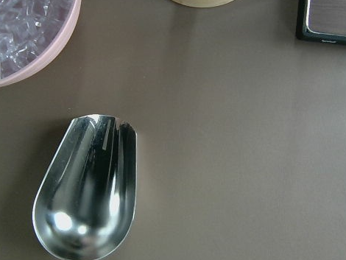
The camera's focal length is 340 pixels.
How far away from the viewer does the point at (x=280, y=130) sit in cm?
38.1 cm.
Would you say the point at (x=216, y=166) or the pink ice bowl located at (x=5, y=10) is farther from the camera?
The point at (x=216, y=166).
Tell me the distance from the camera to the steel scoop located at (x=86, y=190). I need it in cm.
35.1 cm.
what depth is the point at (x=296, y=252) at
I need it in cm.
37.7 cm.
